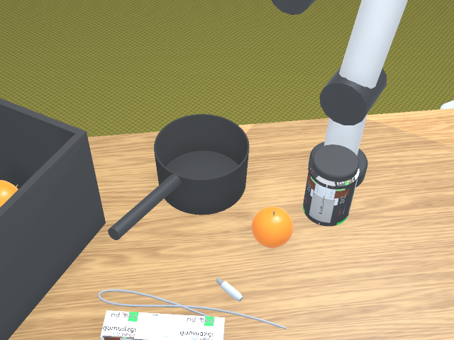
Has the pot @ <194, 158> got more than 100 in of space between it and the camera? (yes/no)

no

What's the depth of the jar @ <330, 185> in this frame? Give it in inches. Digits only.

38.2

Let me check the distance from the jar @ <330, 185> to the pot @ <194, 158>. Give it in inches. Digits only.

12.0

what is distance of point <60, 114> to the camera
Give it in inches. Digits only.

99.7

how far away is the plug @ <230, 290> from the camera in this shot
Give it in inches. Digits only.

37.2

Need depth of point <366, 181> from the camera. Give it in inches. Digits only.

44.5

Is point <379, 38> more than 52 in from where the picture was taken? (yes/no)

no

